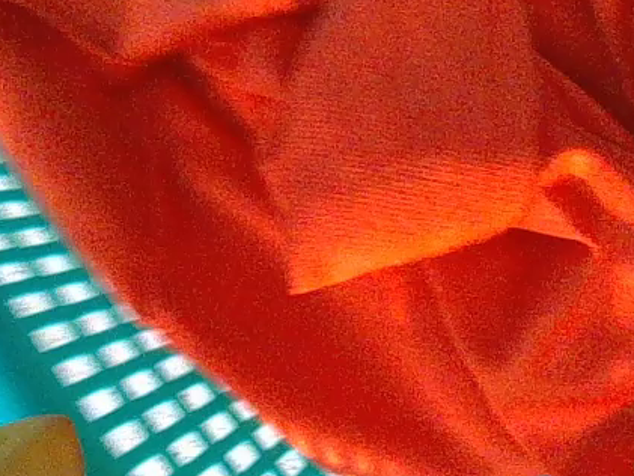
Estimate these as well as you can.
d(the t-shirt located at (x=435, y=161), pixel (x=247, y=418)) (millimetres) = 97
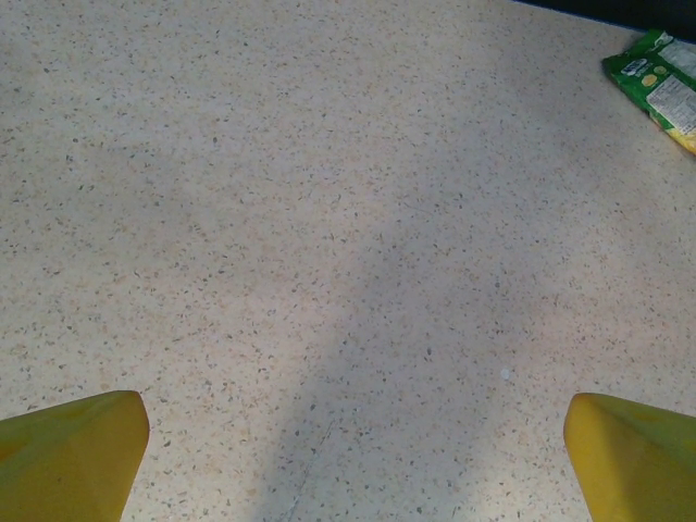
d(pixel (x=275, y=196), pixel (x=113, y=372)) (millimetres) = 165
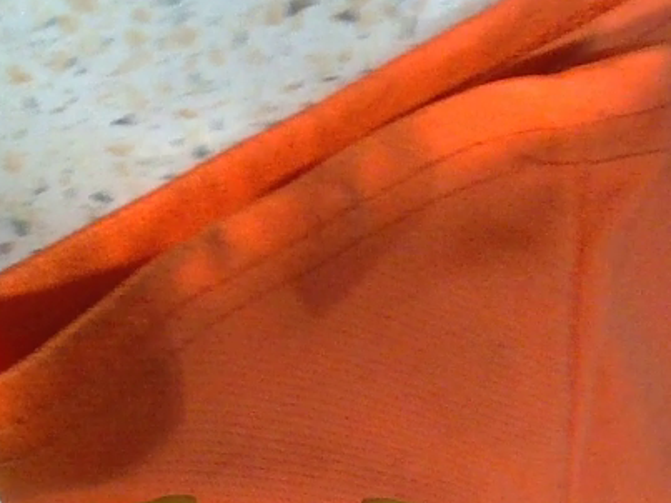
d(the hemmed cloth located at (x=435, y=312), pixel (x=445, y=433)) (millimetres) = 32
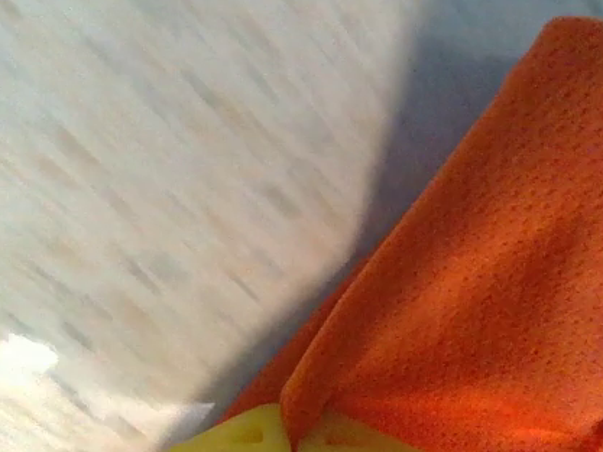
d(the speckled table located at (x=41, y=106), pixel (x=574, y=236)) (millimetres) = 81
